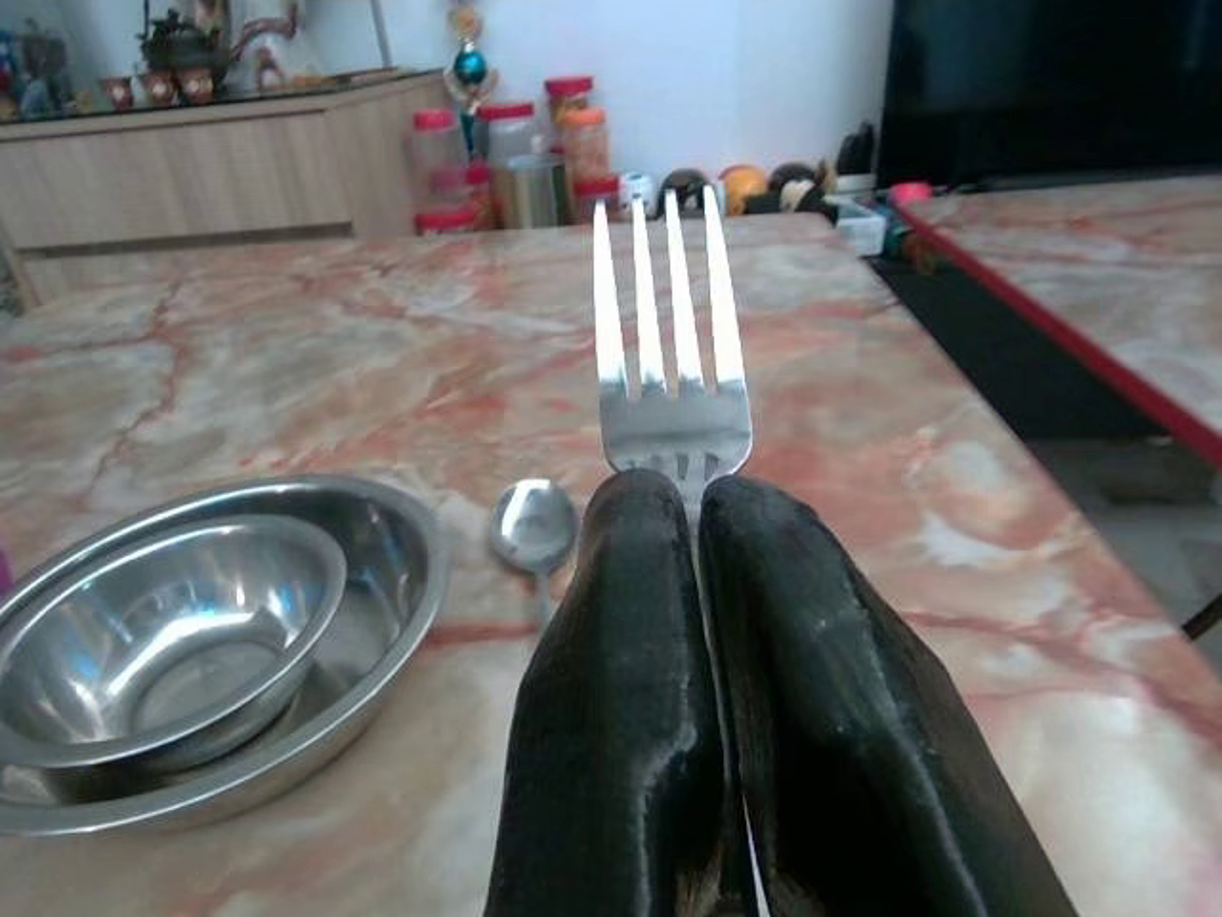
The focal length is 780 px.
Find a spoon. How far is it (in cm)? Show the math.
Position in the image: (531, 535)
Opposite edges: (491, 534), (564, 558)
Span in the image = √((564 - 491)² + (558 - 534)²) = 77 px
Real span ≈ 3.0 cm
Depth = focal length × real span / span in the image = 780 × 3.0 / 77 = 30.4 cm
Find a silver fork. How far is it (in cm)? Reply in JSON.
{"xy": [690, 434], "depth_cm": 11.9}
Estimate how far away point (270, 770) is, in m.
0.184
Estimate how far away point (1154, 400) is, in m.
0.411
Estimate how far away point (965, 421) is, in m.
0.389
